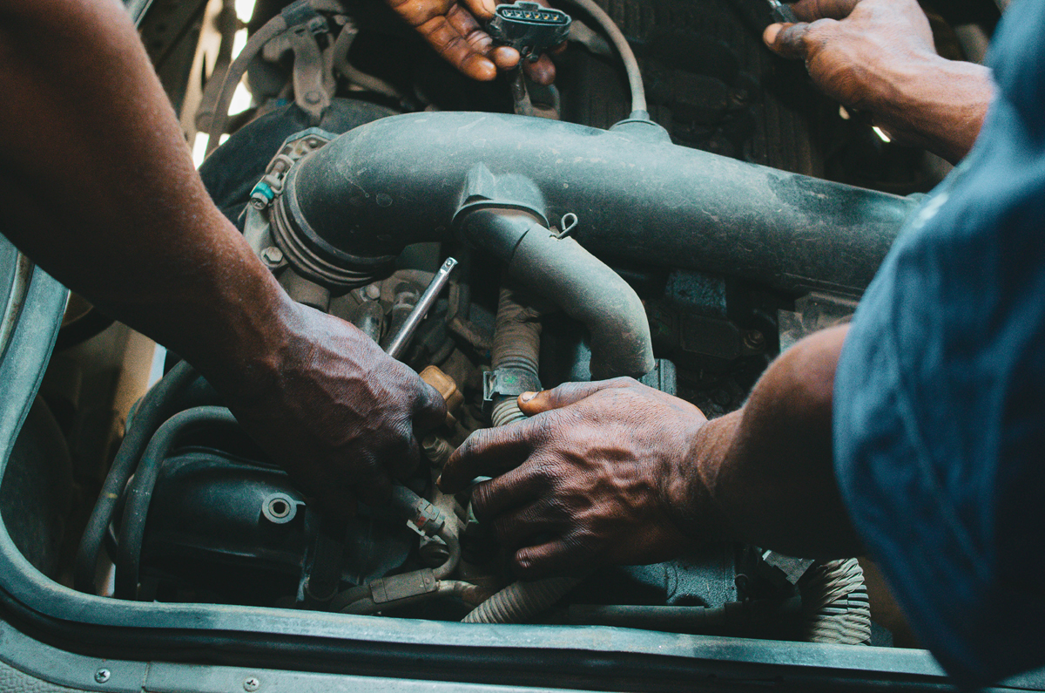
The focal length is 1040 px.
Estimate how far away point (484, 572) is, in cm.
61.4
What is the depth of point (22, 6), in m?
0.400
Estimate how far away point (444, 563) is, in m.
0.607
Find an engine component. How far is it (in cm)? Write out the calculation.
Pixel: (589, 186)
Edge pixels: (291, 171), (897, 228)
Apparent size = √((897 - 291)² + (228 - 171)²) = 609 px
True size ≈ 38.0 cm
Depth = focal length · true size / apparent size = 1040 · 38.0 / 609 = 64.9 cm
